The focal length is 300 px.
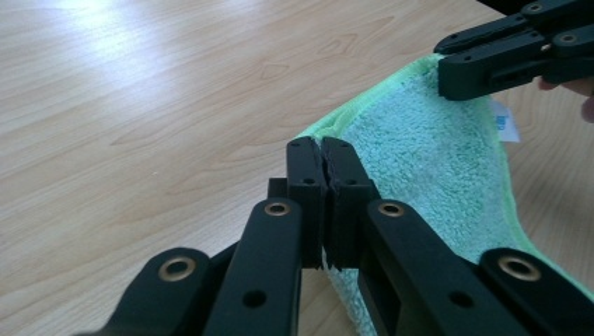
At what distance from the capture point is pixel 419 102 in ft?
0.465

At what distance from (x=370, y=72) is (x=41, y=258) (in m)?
0.275

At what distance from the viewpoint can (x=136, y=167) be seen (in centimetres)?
19.2

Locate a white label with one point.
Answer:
[506, 122]

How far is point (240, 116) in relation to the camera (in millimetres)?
229

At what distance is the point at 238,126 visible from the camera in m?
0.223

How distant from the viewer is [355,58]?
293mm

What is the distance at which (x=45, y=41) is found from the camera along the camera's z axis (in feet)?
0.811

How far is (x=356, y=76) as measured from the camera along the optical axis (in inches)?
10.93

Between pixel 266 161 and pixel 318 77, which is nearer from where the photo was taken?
pixel 266 161

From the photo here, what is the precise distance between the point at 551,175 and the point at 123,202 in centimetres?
31.1

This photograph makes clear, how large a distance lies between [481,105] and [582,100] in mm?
257

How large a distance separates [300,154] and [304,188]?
1.8 cm

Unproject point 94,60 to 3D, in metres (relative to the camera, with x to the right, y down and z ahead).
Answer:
(-0.162, -0.086, 0.242)

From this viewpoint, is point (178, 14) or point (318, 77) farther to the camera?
point (178, 14)

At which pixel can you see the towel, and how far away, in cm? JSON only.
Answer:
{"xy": [426, 156], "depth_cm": 14.3}

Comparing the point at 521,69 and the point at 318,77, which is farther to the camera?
the point at 318,77

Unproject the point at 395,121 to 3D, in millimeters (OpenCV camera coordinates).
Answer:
(45, -21, 136)

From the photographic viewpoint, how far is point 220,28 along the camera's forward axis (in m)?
0.291
